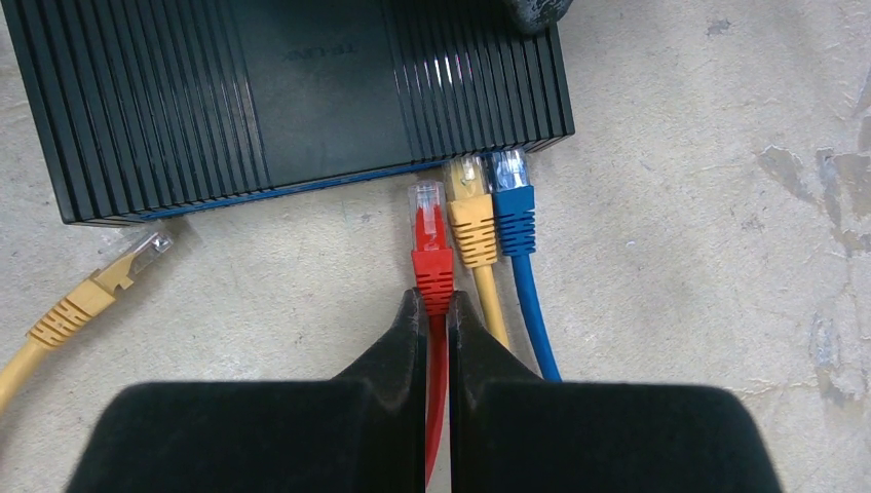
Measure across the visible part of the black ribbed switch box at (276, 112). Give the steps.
Real size ~ 14.2 cm
Opposite edges: (33, 112), (570, 112)
Size in pixels = 570 - 33 = 537 px
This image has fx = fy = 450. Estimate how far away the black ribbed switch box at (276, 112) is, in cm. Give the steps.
Depth = focal length * real size / size in pixels = 450 * 14.2 / 537 = 11.9 cm
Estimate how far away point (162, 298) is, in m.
0.139
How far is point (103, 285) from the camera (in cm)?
12.5
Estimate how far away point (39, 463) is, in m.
0.134
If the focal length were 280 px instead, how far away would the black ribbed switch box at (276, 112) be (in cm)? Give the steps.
Depth = focal length * real size / size in pixels = 280 * 14.2 / 537 = 7.4 cm
